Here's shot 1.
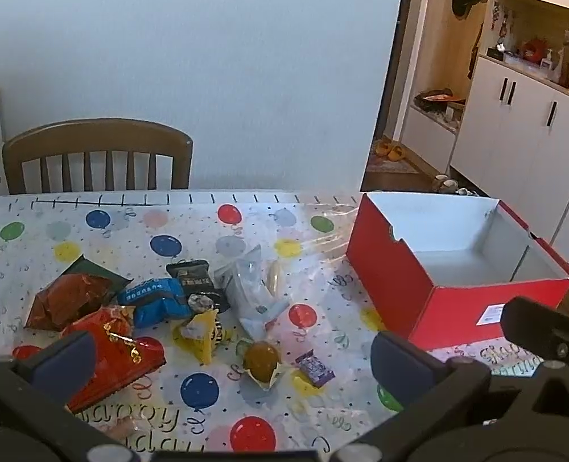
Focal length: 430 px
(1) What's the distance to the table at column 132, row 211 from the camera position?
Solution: 64.5cm from the camera.
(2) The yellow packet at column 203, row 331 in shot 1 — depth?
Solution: Somewhere near 42.8cm.
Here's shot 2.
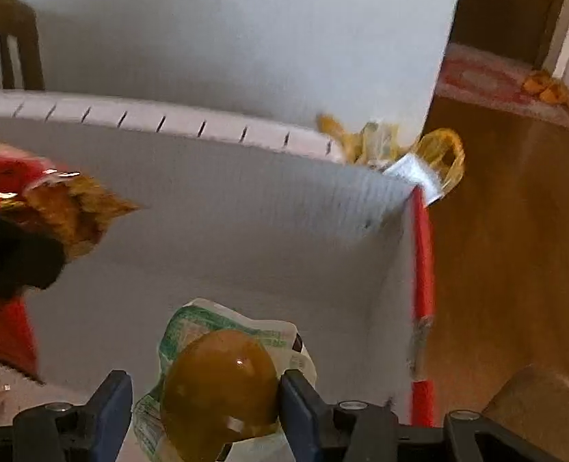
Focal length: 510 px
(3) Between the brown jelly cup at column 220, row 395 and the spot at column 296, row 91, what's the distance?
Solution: My estimate is 110.0cm.
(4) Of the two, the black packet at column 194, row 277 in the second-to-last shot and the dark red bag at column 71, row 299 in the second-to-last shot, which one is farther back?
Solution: The black packet is the farther one.
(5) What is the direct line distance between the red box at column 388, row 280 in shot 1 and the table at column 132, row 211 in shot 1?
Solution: About 40.2cm, straight-line.
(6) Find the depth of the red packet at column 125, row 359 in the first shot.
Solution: Approximately 36.2cm.
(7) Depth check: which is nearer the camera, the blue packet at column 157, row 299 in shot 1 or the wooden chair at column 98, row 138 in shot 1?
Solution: It's the blue packet.
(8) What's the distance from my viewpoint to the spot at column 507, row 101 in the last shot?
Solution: It's 225.9cm away.
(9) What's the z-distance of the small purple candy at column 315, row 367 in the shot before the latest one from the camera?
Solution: The depth is 44.0cm.
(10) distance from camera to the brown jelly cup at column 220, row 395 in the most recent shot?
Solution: 12.5cm from the camera.
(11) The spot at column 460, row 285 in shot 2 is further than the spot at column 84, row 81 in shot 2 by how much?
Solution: 24.2cm farther.
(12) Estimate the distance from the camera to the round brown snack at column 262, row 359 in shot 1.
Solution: Estimated at 41.4cm.
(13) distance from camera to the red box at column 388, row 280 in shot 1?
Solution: The red box at column 388, row 280 in shot 1 sits about 52.4cm away.
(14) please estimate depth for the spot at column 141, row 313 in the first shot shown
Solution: 44.0cm, roughly.
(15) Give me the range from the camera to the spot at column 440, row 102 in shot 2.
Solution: About 214.8cm from the camera.
